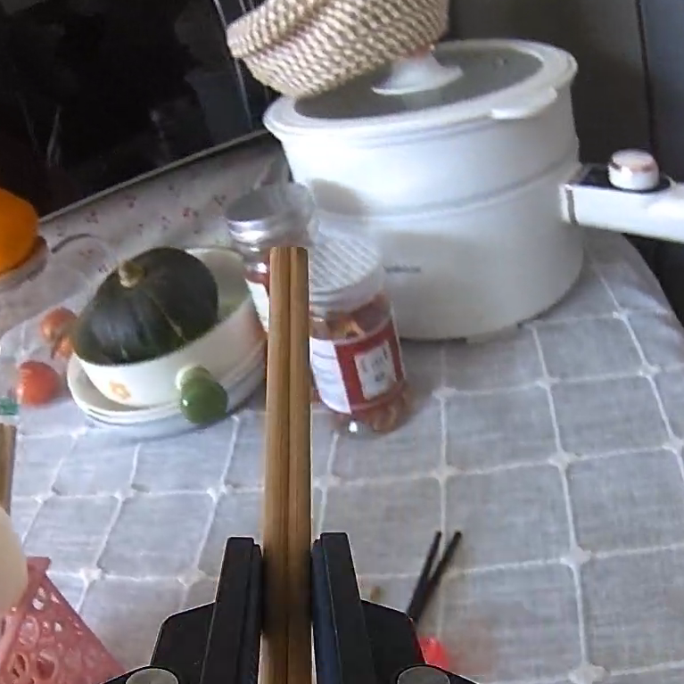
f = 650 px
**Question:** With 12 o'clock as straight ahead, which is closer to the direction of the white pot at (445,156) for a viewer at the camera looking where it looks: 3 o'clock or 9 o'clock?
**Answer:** 3 o'clock

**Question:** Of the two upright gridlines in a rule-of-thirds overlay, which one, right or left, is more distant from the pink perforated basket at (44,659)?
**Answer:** right

